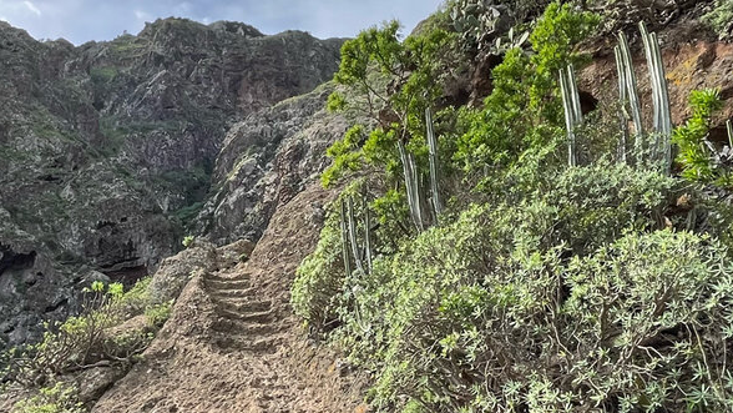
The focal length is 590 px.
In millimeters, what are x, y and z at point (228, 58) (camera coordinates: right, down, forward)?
(-14252, -14071, 58382)

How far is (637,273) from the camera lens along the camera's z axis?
147 inches

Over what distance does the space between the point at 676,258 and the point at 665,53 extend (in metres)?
5.74

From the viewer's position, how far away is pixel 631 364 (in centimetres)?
353

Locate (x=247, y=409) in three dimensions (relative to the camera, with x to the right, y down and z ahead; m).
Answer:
(-1.50, 2.47, 6.78)

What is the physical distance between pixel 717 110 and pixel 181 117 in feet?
169

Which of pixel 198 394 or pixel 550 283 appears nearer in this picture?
pixel 550 283

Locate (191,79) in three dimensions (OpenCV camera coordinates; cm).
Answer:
(-1754, -1184, 5665)

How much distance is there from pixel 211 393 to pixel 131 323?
4020 millimetres

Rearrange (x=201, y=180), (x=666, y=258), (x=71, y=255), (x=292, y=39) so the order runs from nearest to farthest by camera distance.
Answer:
(x=666, y=258)
(x=71, y=255)
(x=201, y=180)
(x=292, y=39)

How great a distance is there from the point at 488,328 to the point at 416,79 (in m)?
5.52

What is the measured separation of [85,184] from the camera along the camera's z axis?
3966 cm

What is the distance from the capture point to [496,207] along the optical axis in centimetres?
601

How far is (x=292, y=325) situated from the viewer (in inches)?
371

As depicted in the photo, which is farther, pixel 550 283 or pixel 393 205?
pixel 393 205

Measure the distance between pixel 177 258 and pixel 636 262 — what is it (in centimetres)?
1228

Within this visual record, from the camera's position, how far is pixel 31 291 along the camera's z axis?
32.9m

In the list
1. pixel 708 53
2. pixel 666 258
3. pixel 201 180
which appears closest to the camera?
pixel 666 258

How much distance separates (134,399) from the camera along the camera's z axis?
7805 millimetres

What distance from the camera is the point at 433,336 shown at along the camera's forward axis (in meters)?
4.26

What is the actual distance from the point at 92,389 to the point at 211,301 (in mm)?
2618

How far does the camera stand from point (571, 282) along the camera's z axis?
3953 millimetres

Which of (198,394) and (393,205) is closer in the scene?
(198,394)
